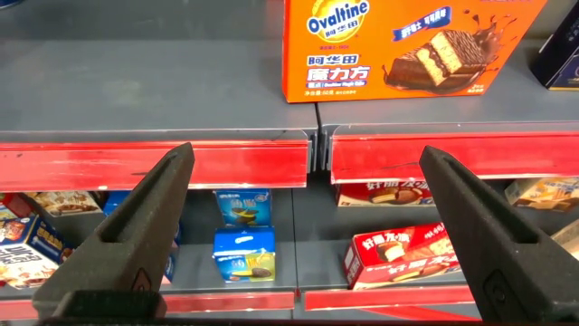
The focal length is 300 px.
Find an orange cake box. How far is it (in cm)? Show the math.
Pixel: (373, 49)
Edge pixels: (283, 51), (512, 51)
Apparent size = 512 - 283 = 229 px
Actual size ≈ 17.5 cm
Depth = focal length × actual size / apparent size = 300 × 17.5 / 229 = 22.9 cm
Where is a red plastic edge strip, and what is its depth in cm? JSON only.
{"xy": [236, 163], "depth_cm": 23.5}
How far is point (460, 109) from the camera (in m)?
0.243
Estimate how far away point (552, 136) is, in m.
0.231
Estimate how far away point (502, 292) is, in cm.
7.6
